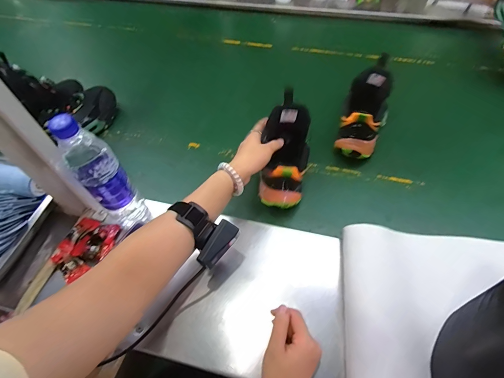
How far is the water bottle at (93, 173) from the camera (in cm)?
46.6
